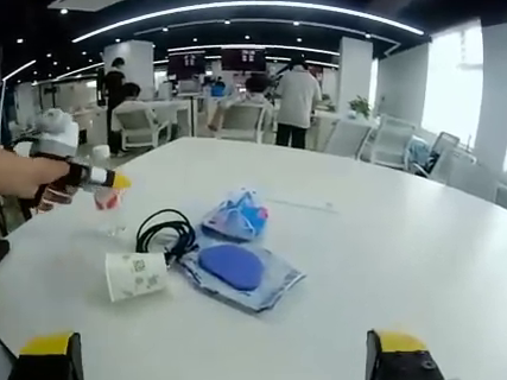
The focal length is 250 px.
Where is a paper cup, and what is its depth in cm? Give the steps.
Pixel: (134, 273)
Endpoints: (136, 253), (136, 295)
Size in the image = 295 - 253 = 42 px
Real size ≈ 5.7 cm
Depth = focal length · real size / size in the image = 250 · 5.7 / 42 = 33.9 cm
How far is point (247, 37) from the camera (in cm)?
488.7
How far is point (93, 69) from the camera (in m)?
4.712
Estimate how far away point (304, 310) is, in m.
0.323
